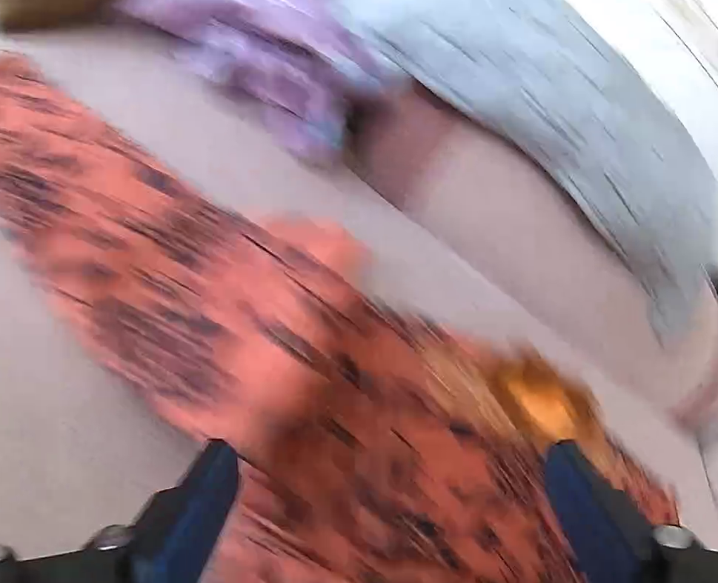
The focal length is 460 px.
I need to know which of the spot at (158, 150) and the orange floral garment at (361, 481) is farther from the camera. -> Probably the spot at (158, 150).
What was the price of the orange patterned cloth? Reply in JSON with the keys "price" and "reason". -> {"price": null, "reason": "The photo can't show what the cloth cost, so I can't tell."}
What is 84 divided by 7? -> It's 12
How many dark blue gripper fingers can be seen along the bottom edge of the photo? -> Two
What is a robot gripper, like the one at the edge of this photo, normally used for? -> It is used for grasping, holding and moving objects.
